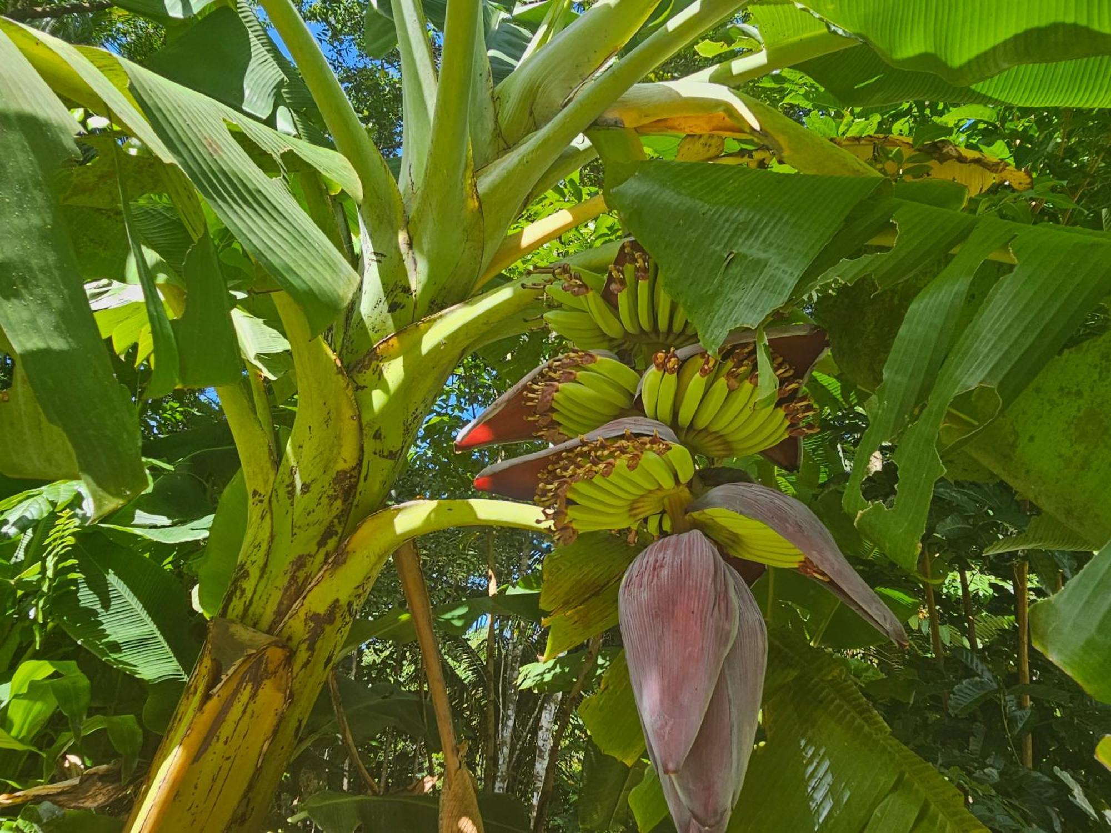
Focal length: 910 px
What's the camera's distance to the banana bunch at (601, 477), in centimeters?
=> The distance between the lens and the banana bunch at (601, 477) is 112.2 cm.
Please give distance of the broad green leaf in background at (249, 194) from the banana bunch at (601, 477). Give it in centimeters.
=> Going straight from the broad green leaf in background at (249, 194) to the banana bunch at (601, 477) covers 53.4 cm.
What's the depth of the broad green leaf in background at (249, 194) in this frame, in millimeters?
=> From the viewpoint of this photo, the broad green leaf in background at (249, 194) is 1051 mm away.
